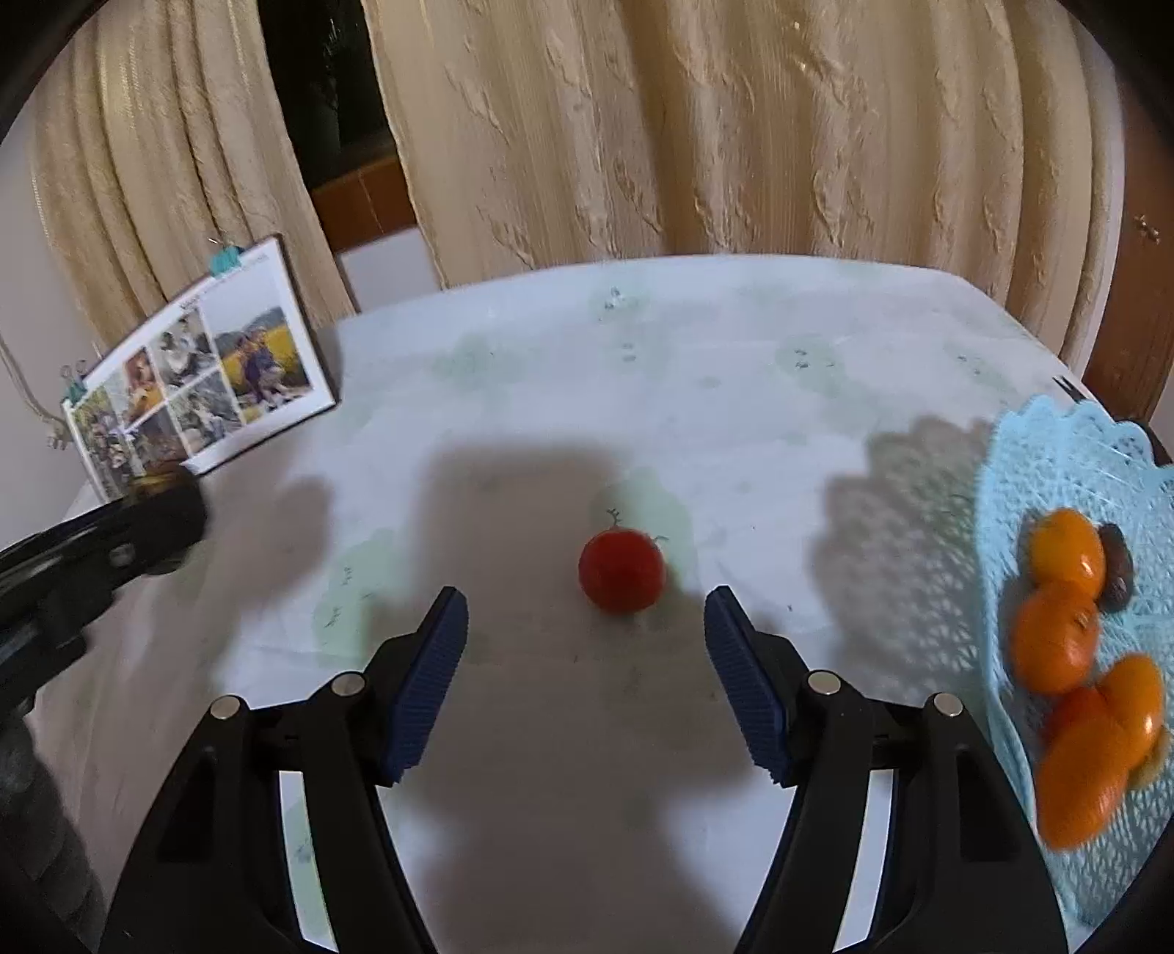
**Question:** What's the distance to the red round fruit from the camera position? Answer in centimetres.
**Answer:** 14.0

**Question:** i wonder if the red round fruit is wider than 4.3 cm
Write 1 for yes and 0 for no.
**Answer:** 0

